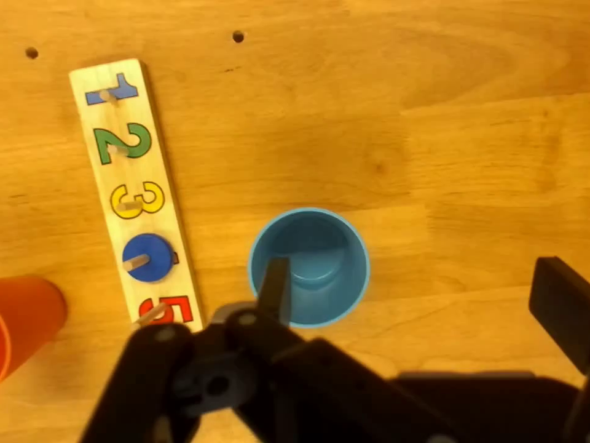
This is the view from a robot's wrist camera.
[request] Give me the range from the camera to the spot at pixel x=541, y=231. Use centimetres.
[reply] 35.1 cm.
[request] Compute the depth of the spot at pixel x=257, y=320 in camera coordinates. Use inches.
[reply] 4.5 in.
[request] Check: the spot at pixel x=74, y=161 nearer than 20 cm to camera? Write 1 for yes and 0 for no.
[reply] 0
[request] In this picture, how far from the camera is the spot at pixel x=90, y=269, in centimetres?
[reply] 37.6 cm.
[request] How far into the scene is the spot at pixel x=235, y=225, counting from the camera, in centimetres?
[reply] 36.7 cm.
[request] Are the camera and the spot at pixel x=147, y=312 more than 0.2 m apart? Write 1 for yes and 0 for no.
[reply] 1
